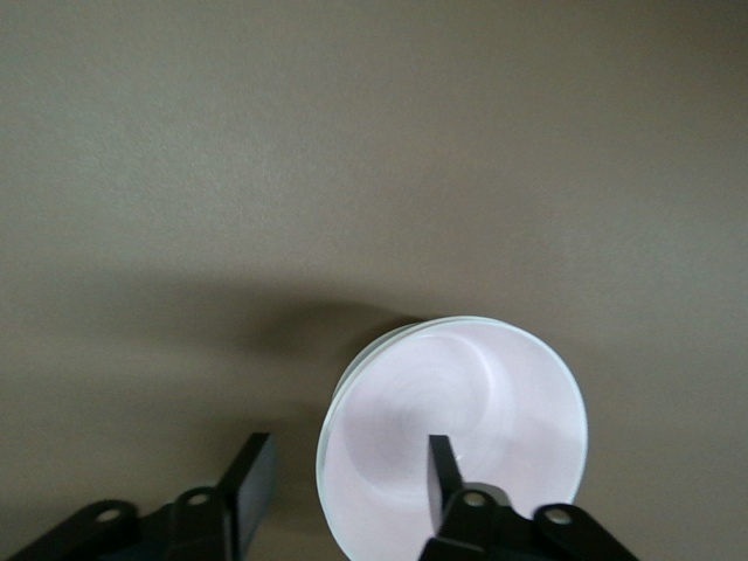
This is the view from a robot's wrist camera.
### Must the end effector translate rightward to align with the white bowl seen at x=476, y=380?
Yes.

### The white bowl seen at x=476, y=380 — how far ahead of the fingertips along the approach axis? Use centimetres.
Roughly 6.1 cm ahead of the tips.

